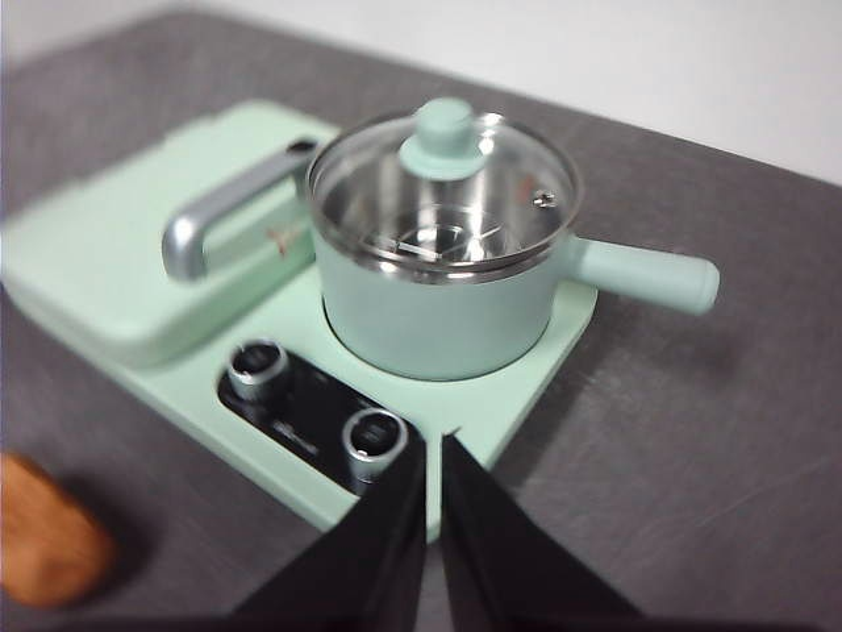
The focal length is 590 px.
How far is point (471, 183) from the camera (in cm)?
33.0
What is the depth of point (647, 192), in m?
0.59
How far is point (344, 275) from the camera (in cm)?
32.3
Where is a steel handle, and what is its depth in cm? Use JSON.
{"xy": [182, 242], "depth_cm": 34.3}
